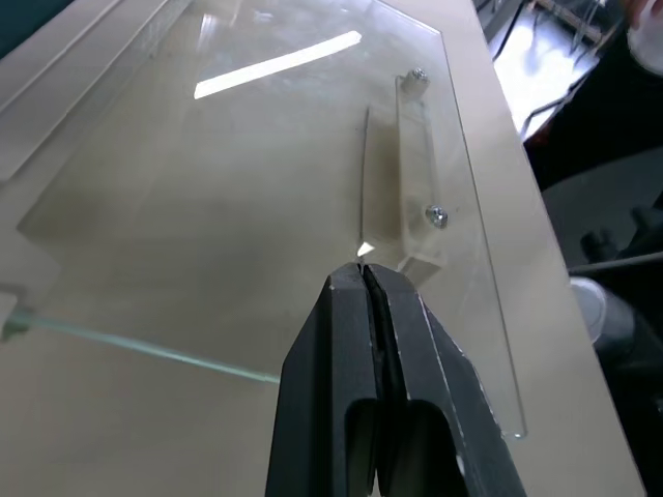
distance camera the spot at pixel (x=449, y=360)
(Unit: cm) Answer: It's 6.4 centimeters away.
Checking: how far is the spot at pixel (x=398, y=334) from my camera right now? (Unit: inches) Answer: 2.6 inches or so.
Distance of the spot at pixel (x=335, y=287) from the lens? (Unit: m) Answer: I'd say 0.076 meters.
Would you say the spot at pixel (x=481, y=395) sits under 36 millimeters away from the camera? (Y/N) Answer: N
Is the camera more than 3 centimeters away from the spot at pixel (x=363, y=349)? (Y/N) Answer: Y
